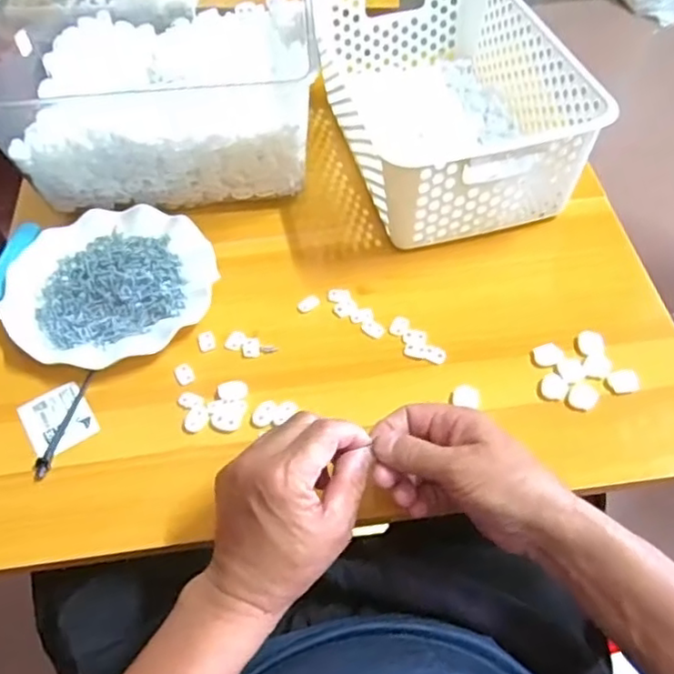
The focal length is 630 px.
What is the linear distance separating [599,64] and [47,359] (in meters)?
1.878

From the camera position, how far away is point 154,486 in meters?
0.470

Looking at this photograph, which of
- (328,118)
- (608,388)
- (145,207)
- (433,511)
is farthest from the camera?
(328,118)

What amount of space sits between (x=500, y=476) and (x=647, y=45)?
1.875 m

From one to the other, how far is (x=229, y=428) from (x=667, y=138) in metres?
1.636

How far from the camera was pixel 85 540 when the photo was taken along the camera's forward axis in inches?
17.56

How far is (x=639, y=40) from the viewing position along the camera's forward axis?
184.0 cm

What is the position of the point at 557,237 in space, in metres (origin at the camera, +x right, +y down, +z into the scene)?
(0.208, -0.093, 0.598)

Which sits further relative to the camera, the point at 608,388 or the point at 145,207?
the point at 145,207

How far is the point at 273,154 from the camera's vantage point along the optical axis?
0.595 meters

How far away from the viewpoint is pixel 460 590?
0.455 meters

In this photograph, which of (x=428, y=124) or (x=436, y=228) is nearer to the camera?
(x=436, y=228)

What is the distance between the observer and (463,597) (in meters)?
0.451

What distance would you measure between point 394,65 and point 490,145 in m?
0.169

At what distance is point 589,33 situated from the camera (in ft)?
6.358

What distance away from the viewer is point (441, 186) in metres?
0.532

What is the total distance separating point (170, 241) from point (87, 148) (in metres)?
0.105

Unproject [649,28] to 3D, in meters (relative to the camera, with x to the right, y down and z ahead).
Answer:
(0.886, -0.870, 1.832)

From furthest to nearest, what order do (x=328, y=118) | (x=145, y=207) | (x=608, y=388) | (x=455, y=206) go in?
(x=328, y=118), (x=145, y=207), (x=455, y=206), (x=608, y=388)

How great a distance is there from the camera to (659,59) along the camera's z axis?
70.28 inches

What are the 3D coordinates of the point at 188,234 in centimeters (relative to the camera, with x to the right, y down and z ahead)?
(-13.9, -9.6, 60.1)

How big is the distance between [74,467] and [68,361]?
3.68 inches
